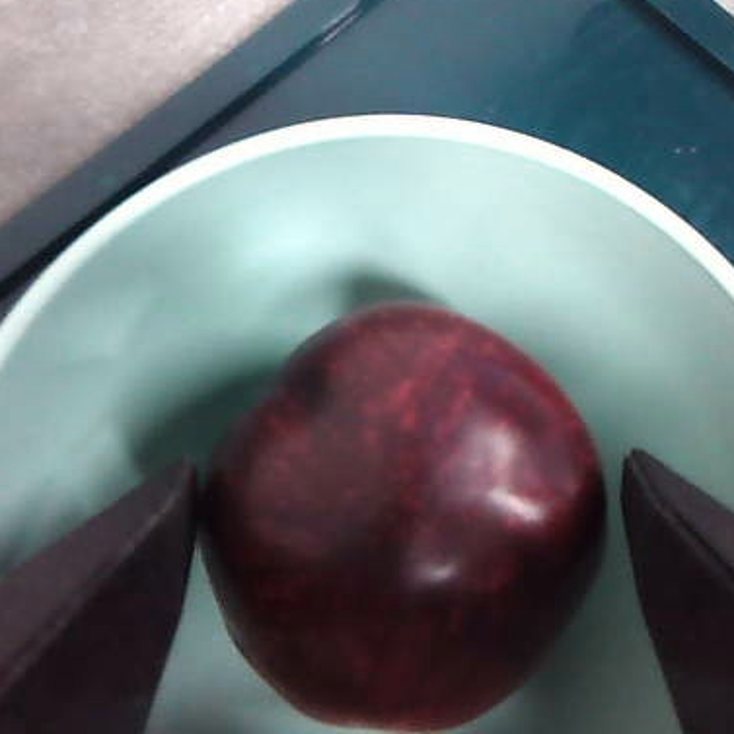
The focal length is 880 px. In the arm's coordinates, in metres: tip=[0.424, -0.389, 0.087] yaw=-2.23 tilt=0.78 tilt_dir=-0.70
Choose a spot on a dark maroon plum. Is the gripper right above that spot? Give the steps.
Dark maroon plum: pixel (409, 509)
Spot straight below the gripper: (420, 480)
Error right in the picture ≈ -0.002 m
Error up in the picture ≈ -0.007 m
Picture right, in the arm's axes = (cos(yaw), sin(yaw)) = (cos(-2.23), sin(-2.23)) = (-0.612, -0.790)
Picture up, in the arm's axes = (-sin(yaw), cos(yaw)) = (0.790, -0.612)
Move = error right × picture right + error up × picture up = -0.002 × (-0.612, -0.790) + (-0.007) × (0.790, -0.612) = (-0.004, 0.006) m
Target = tip + move = (0.424, -0.389) + (-0.004, 0.006) = (0.420, -0.383) m
Length of the move = √((-0.004)² + 0.006²) = 0.007 m
Lined up (within 0.02 m)? 0.007 < 0.02, so yes
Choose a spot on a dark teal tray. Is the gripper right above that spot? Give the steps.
Dark teal tray: pixel (651, 94)
Spot straight below the gripper: (420, 480)
Error right in the picture ≈ 0.056 m
Error up in the picture ≈ 0.098 m
Picture right, in the arm's axes = (cos(yaw), sin(yaw)) = (cos(-2.23), sin(-2.23)) = (-0.612, -0.790)
Picture up, in the arm's axes = (-sin(yaw), cos(yaw)) = (0.790, -0.612)
Move = error right × picture right + error up × picture up = 0.056 × (-0.612, -0.790) + 0.098 × (0.790, -0.612) = (0.043, -0.104) m
Target = tip + move = (0.424, -0.389) + (0.043, -0.104) = (0.467, -0.493) m
Length of the move = √(0.043² + (-0.104)²) = 0.113 m
Lined up (within 0.02 m)? 0.113 ≥ 0.02, so no
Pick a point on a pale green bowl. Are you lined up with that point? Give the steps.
Pale green bowl: pixel (359, 217)
Spot straight below the gripper: (420, 480)
Error right in the picture ≈ -0.010 m
Error up in the picture ≈ 0.047 m
Picture right, in the arm's axes = (cos(yaw), sin(yaw)) = (cos(-2.23), sin(-2.23)) = (-0.612, -0.790)
Picture up, in the arm's axes = (-sin(yaw), cos(yaw)) = (0.790, -0.612)
Move = error right × picture right + error up × picture up = -0.010 × (-0.612, -0.790) + 0.047 × (0.790, -0.612) = (0.043, -0.021) m
Target = tip + move = (0.424, -0.389) + (0.043, -0.021) = (0.467, -0.410) m
Length of the move = √(0.043² + (-0.021)²) = 0.048 m
Lined up (within 0.02 m)? 0.048 ≥ 0.02, so no
